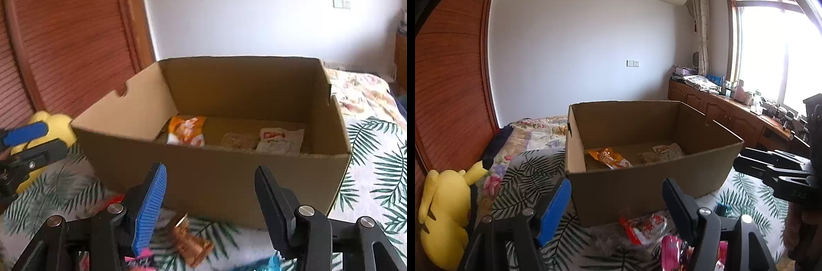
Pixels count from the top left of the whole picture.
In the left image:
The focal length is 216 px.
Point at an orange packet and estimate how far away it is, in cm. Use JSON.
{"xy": [186, 130], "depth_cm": 37.9}
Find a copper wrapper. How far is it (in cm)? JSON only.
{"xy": [191, 244], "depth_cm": 19.5}
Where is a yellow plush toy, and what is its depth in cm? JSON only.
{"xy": [60, 129], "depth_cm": 62.5}
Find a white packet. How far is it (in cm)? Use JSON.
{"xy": [280, 141], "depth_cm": 32.9}
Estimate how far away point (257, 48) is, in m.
1.982
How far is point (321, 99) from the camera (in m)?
0.263
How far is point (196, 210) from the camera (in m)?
0.233
